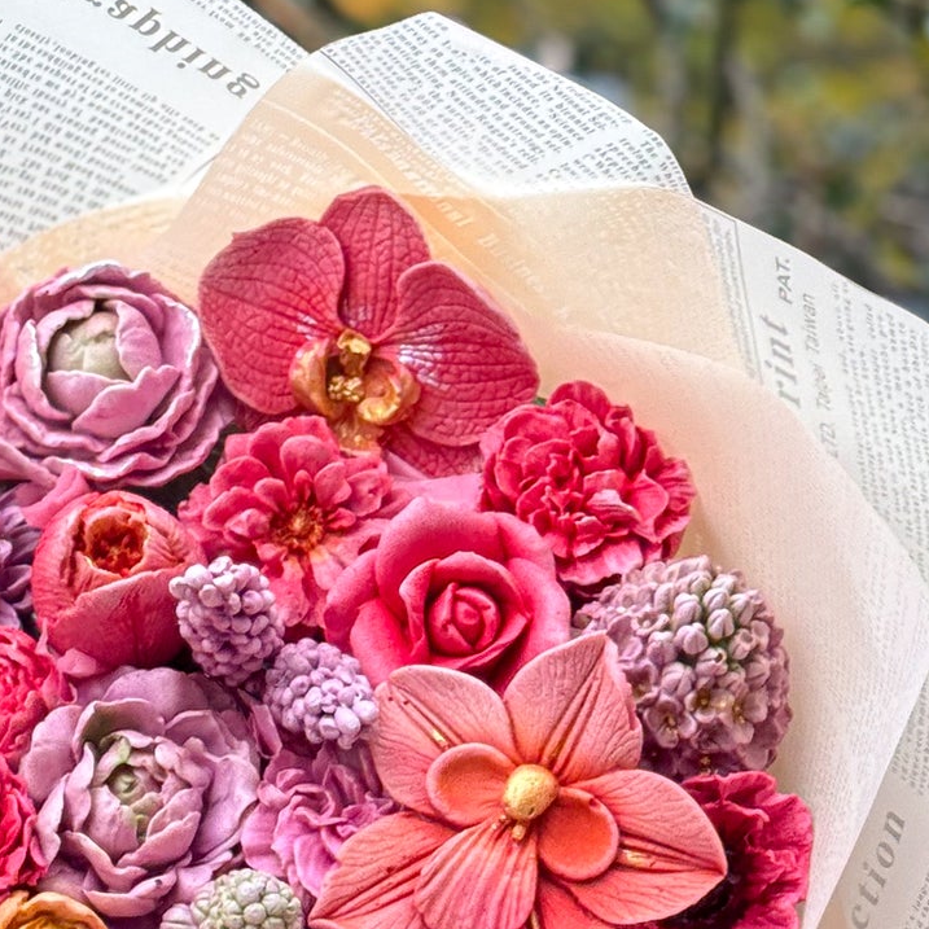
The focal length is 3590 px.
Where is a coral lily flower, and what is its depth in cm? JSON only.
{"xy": [518, 832], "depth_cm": 82.7}
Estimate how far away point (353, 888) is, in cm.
82.7
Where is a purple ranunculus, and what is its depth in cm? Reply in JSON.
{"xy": [141, 794], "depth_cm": 83.8}
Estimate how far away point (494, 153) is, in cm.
90.4
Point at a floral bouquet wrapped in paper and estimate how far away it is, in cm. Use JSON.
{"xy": [250, 739], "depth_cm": 86.2}
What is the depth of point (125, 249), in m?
0.921
